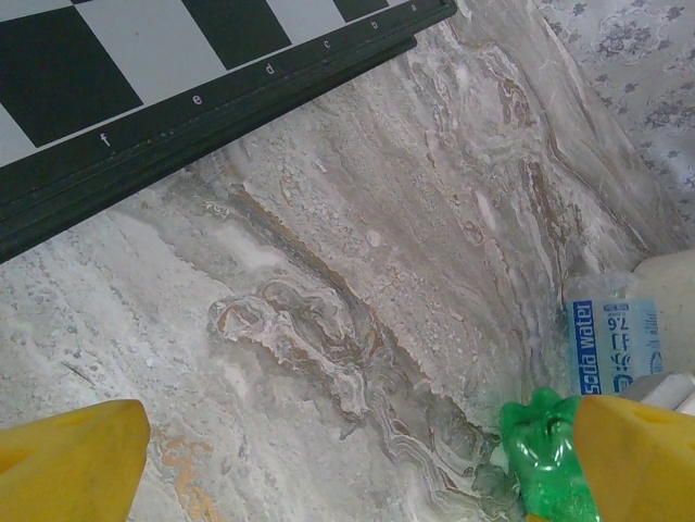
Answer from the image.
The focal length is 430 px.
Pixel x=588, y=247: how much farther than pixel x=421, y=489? 15.6 cm
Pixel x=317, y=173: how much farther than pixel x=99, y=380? 7.5 cm
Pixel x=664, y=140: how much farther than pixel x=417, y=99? 22.6 cm
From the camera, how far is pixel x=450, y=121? 32.2 cm
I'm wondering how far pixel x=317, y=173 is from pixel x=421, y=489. 19.7 cm
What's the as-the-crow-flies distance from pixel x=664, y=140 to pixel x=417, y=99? 41.5 cm
